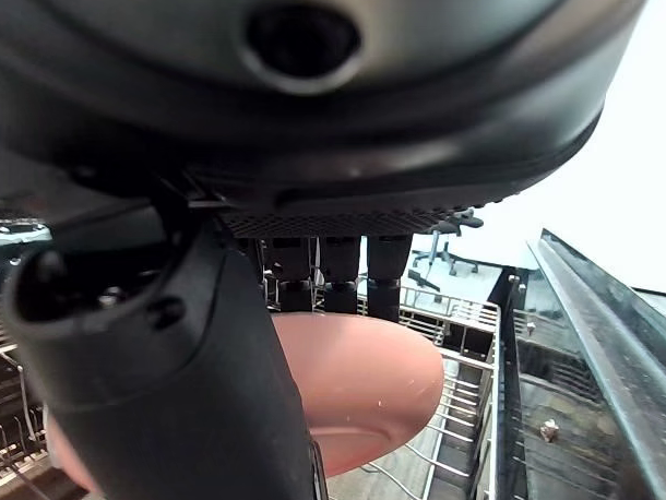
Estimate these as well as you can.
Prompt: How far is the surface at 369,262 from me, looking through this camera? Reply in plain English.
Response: The estimated depth of the surface at 369,262 from the camera is 5.4 inches.

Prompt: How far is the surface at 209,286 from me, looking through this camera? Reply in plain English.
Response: The estimated depth of the surface at 209,286 from the camera is 2.2 inches.

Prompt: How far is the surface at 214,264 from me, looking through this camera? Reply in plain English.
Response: The estimated depth of the surface at 214,264 from the camera is 2.3 inches.

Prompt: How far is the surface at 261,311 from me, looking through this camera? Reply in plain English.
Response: The estimated depth of the surface at 261,311 from the camera is 2.7 inches.

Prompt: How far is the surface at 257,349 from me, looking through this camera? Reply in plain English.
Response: The estimated depth of the surface at 257,349 from the camera is 2.6 inches.

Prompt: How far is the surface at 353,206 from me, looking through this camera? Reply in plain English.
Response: The estimated depth of the surface at 353,206 from the camera is 2.8 inches.

